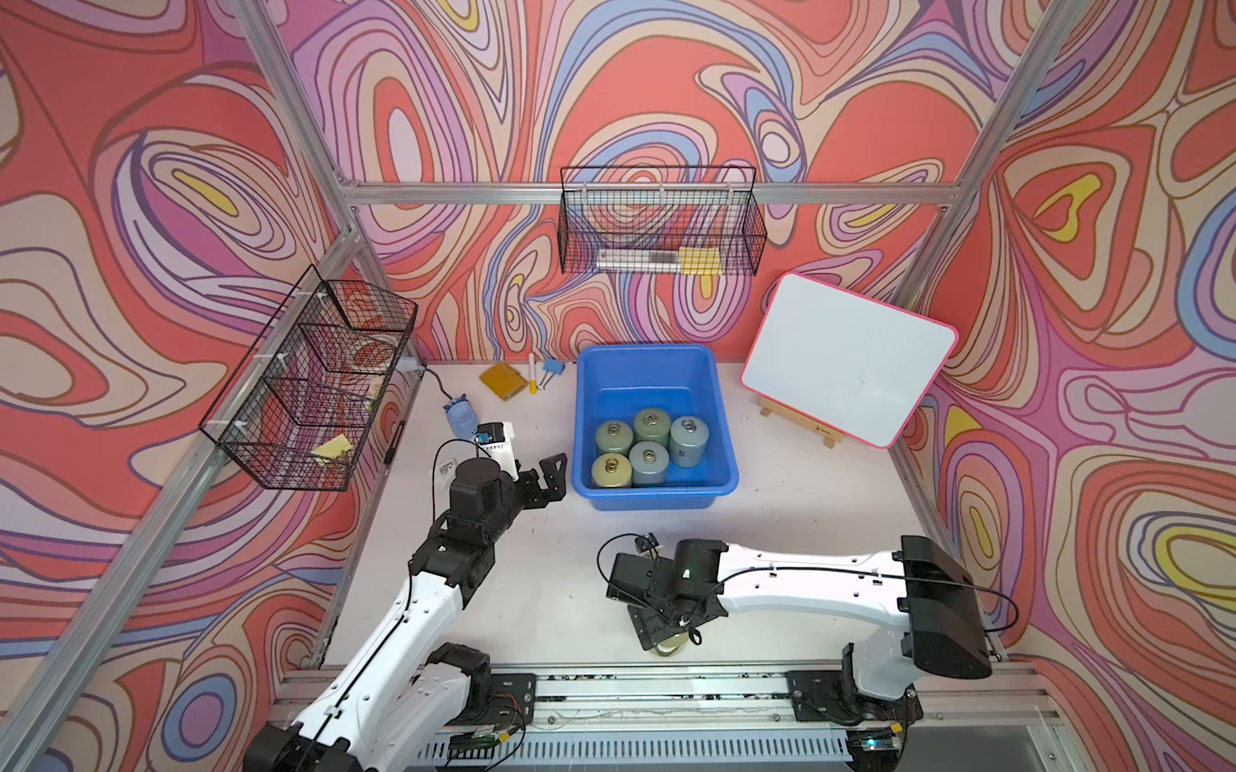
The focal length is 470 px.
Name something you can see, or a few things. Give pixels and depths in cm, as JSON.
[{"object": "blue-grey tea canister", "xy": [649, 460], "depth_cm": 92.7}, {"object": "small blue clip", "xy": [552, 366], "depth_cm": 121.4}, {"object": "yellow sticky note pad", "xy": [505, 382], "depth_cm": 117.5}, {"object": "blue plastic basket", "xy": [613, 383], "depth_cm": 114.8}, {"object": "pink framed whiteboard", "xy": [860, 378], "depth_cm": 97.4}, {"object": "wooden whiteboard stand", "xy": [768, 407], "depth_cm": 108.0}]
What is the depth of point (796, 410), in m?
1.057
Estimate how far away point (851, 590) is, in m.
0.451
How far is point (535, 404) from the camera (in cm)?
115.7
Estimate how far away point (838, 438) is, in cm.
102.6
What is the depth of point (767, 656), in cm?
79.6
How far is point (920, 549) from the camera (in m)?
0.454
